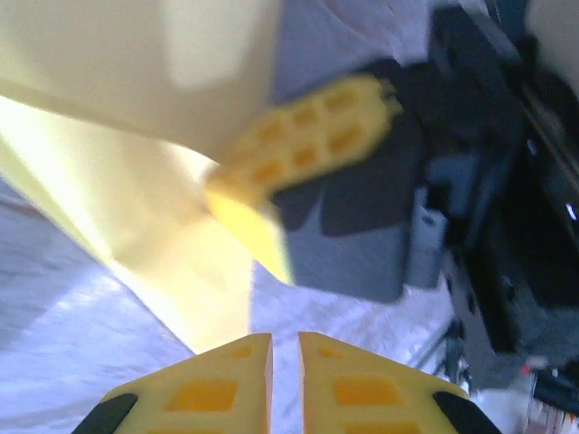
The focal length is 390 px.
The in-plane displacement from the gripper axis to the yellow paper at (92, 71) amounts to 50 mm left and 60 mm up.
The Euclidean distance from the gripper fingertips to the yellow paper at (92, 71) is 86 mm.
